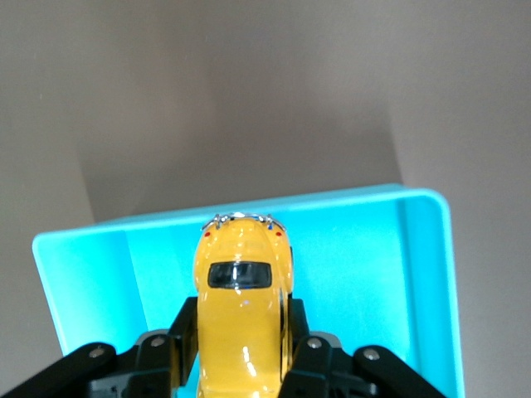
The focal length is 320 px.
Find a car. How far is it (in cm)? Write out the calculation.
Location: (244, 257)
Endpoints: (197, 305), (288, 305)
Size in the image = 288 - 197 = 91 px
True size ~ 4.0 cm
Depth = focal length * true size / size in the image = 320 * 4.0 / 91 = 14.1 cm
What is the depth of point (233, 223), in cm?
15.1
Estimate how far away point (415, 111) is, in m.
0.267
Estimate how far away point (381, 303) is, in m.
0.304
